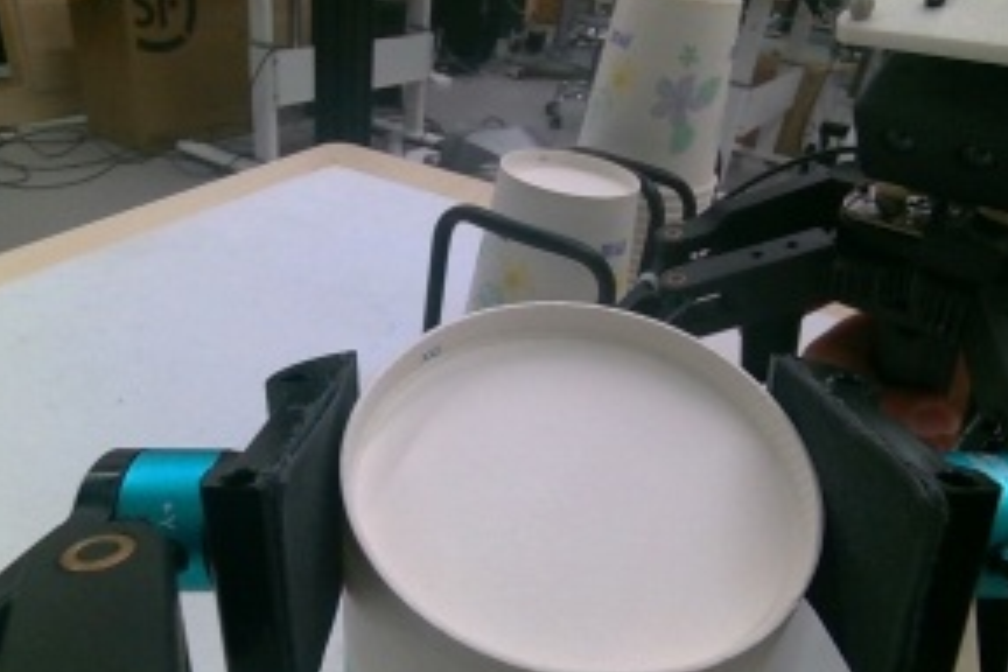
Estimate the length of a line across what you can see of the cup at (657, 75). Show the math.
Actual span ~ 5.8 cm
Edge pixels: (598, 60), (727, 93)
Apparent span = sqrt((727 - 598)**2 + (93 - 60)**2) = 133 px
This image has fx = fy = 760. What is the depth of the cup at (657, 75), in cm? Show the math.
Distance = focal length * actual span / apparent span = 760 * 5.8 / 133 = 33.1 cm
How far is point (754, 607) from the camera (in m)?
0.080
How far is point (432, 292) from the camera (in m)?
0.286
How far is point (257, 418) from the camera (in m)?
0.358
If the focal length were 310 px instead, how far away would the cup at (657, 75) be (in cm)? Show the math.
Distance = focal length * actual span / apparent span = 310 * 5.8 / 133 = 13.5 cm
